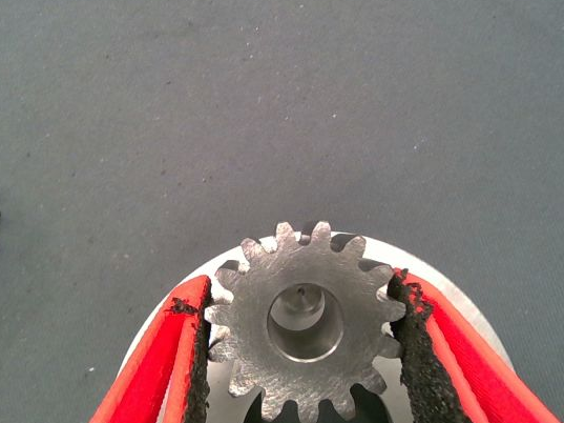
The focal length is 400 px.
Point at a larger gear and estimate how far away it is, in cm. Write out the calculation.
Pixel: (301, 336)
Edges: (215, 325), (383, 325)
Apparent size = 383 - 215 = 168 px
Physical size ≈ 3.3 cm
Depth = focal length · physical size / apparent size = 400 · 3.3 / 168 = 7.9 cm
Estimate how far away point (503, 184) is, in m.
0.145
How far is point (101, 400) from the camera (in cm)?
13.6
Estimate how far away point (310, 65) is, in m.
0.148
